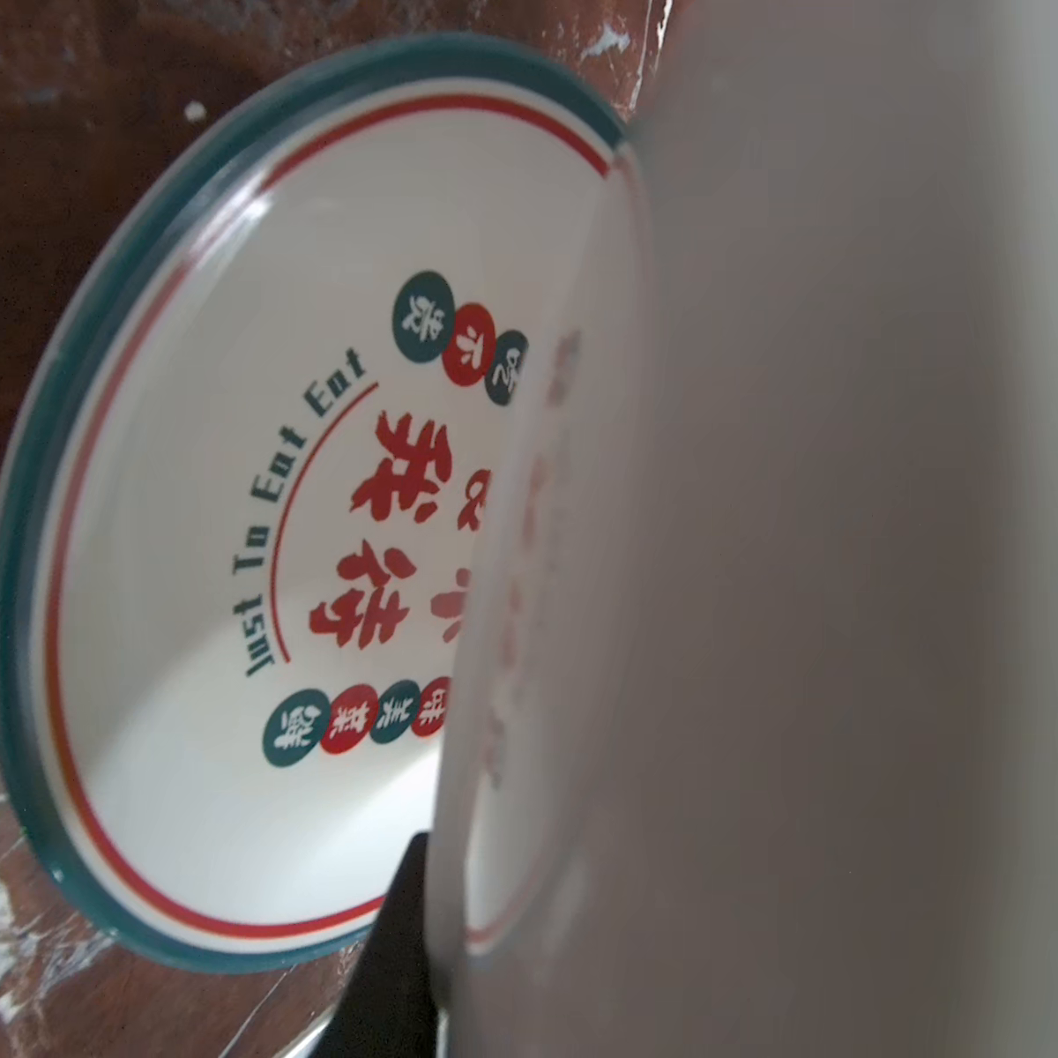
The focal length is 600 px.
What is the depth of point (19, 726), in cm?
8.4
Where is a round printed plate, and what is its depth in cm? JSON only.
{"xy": [253, 457], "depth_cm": 11.2}
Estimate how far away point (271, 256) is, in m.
0.097
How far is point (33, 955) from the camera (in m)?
0.119
